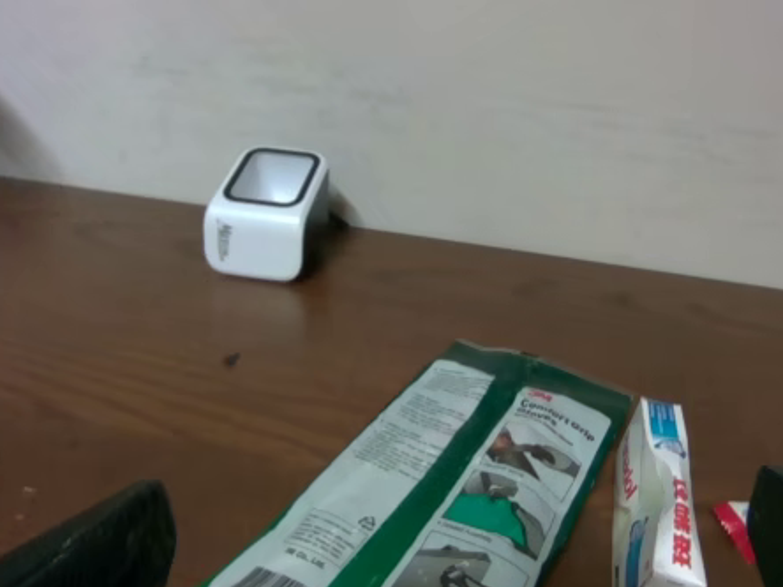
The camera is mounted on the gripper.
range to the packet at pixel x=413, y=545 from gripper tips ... 187 millimetres
